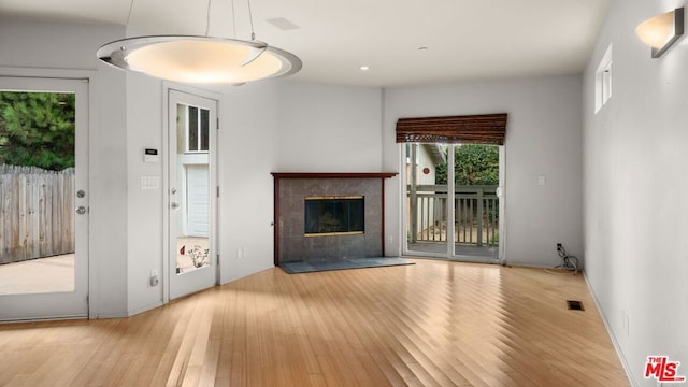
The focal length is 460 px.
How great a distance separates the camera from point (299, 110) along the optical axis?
6.45 meters

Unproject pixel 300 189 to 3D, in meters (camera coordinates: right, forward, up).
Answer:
(-0.60, 6.36, 0.05)

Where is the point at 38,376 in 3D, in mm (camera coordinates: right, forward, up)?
(-1825, 2740, -1093)

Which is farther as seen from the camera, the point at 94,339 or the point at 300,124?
the point at 300,124

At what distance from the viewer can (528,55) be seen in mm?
5090

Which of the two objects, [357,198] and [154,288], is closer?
[154,288]

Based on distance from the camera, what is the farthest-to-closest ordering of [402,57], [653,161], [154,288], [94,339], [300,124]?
[300,124] > [402,57] > [154,288] > [94,339] > [653,161]

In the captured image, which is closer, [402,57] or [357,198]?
[402,57]

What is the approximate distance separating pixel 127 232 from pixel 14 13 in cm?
192

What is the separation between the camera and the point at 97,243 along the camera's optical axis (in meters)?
3.92

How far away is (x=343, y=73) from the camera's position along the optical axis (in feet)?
19.5

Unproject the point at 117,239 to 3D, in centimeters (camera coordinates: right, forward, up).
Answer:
(-194, 394, -39)

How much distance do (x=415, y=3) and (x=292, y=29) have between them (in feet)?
3.85

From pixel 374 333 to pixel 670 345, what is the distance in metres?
1.95

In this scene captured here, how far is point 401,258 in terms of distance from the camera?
6.70m

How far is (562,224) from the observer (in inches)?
237

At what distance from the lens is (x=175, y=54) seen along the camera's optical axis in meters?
2.09

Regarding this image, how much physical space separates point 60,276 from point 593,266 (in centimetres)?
494

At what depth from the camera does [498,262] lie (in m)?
6.38

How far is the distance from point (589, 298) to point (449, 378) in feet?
8.51

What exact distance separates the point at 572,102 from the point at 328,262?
3854 mm

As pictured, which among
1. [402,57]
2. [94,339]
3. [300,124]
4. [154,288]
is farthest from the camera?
[300,124]

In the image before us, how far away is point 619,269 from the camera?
10.1 ft
